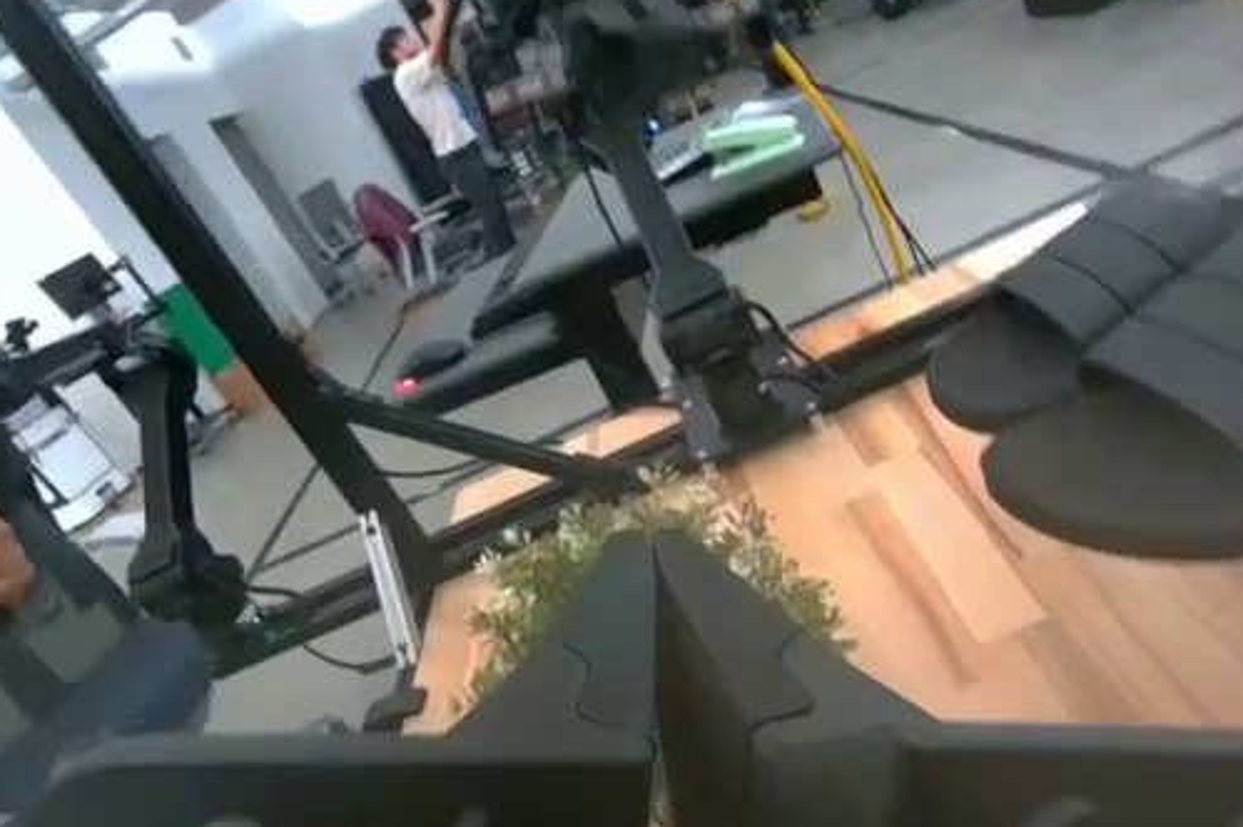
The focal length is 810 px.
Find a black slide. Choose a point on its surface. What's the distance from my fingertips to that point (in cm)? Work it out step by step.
Where the fingertips would meet: pixel (652, 556), depth ≈ 10.9 cm
Black slide: pixel (1000, 372), depth ≈ 38.6 cm
Ahead = object depth − fingertip depth = 38.6 − 10.9 = 27.7 cm
Right of the fingertips ≈ 19.5 cm
Down from the fingertips ≈ -4.1 cm
Straight-line distance = √(ahead² + right² + down²) = √(27.7² + 19.5² + (-4.1)²) = 34.1 cm
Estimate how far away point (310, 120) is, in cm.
540.6
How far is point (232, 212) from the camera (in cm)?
544.3
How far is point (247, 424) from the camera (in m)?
5.569
